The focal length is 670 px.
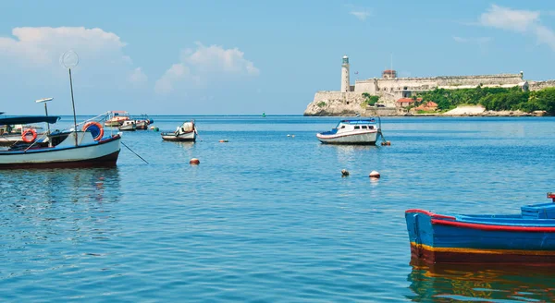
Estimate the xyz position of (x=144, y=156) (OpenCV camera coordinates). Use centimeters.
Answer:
(-979, 38, 4925)

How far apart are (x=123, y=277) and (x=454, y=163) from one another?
30.6 metres

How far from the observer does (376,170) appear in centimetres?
3616

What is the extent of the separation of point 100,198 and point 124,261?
11.4 meters

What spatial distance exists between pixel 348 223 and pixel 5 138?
39.8 meters

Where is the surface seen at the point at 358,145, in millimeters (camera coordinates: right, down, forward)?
(7316, -543, 60375)

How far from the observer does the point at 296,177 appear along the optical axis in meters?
32.1

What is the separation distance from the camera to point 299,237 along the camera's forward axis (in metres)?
16.5

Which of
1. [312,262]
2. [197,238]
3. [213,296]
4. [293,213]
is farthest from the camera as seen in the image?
[293,213]

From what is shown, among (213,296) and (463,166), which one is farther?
(463,166)

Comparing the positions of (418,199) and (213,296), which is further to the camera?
(418,199)

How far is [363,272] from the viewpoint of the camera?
42.9 feet

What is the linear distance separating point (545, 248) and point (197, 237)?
7.96 metres

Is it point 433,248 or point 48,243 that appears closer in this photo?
point 433,248

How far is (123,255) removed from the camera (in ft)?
48.1

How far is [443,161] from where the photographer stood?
42531 millimetres

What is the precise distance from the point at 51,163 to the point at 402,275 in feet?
91.1

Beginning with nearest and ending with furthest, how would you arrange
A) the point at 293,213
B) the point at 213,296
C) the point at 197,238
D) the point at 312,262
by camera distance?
the point at 213,296 < the point at 312,262 < the point at 197,238 < the point at 293,213

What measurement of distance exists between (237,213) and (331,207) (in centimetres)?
327

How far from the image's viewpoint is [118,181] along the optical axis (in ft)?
101

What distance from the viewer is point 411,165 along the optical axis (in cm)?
3909

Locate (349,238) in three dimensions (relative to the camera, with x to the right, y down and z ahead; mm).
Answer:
(1751, 2135, 16312)

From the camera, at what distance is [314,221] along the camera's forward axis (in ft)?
62.2
